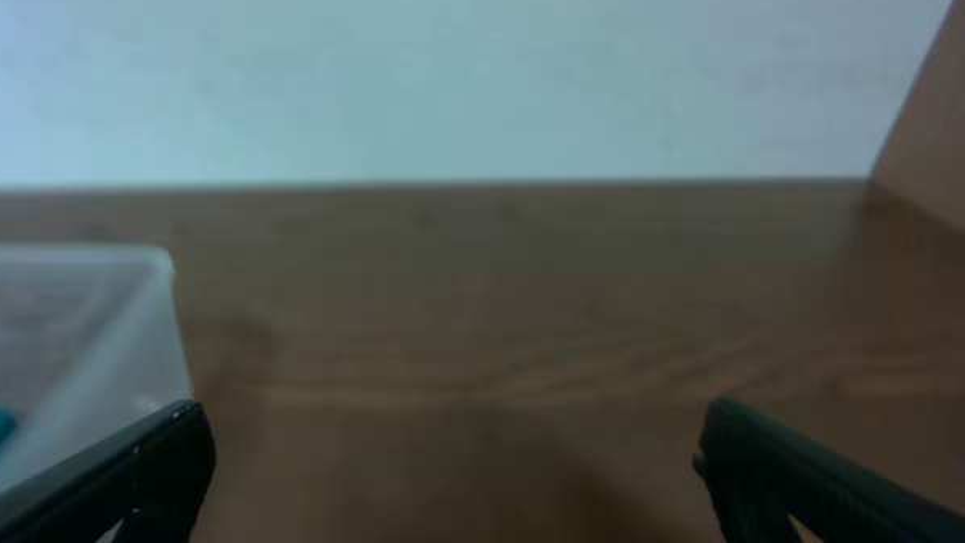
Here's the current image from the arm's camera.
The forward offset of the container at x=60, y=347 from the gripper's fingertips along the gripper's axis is 8.5in.
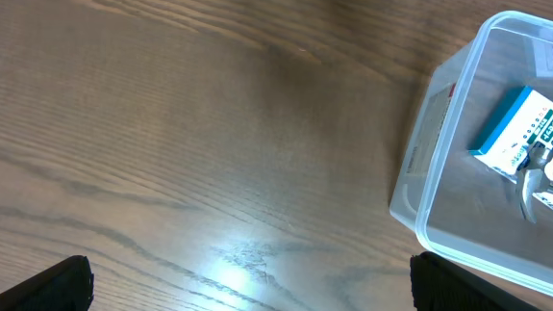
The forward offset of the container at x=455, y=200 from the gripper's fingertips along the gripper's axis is 7.7in.
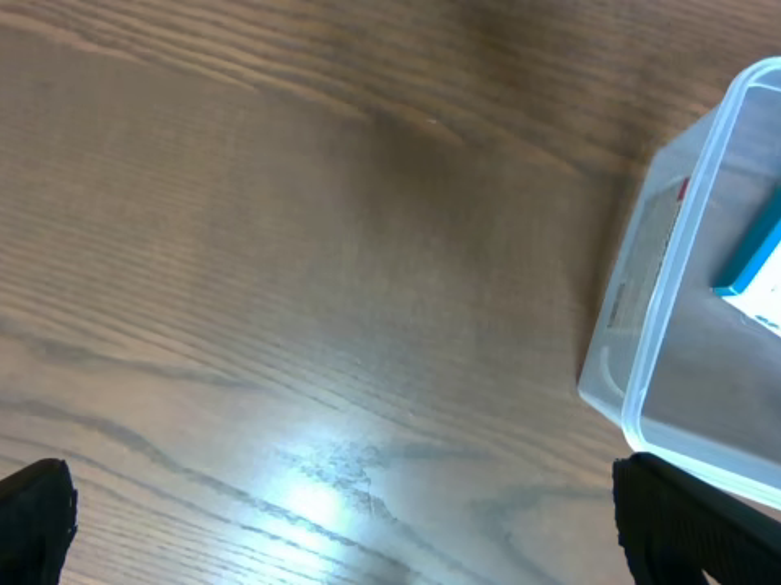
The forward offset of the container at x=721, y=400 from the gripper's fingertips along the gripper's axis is 7.3in.
